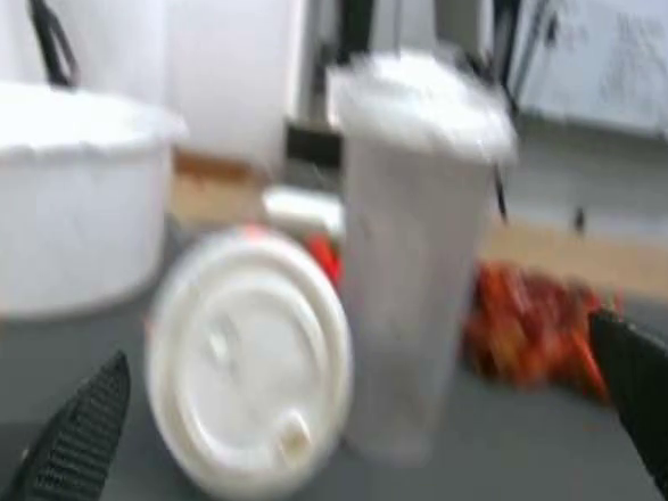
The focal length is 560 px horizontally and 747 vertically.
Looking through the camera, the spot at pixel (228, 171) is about 780 mm away.
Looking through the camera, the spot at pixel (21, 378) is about 310 mm away.
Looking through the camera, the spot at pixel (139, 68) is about 781 mm away.
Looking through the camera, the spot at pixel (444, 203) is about 256 mm away.
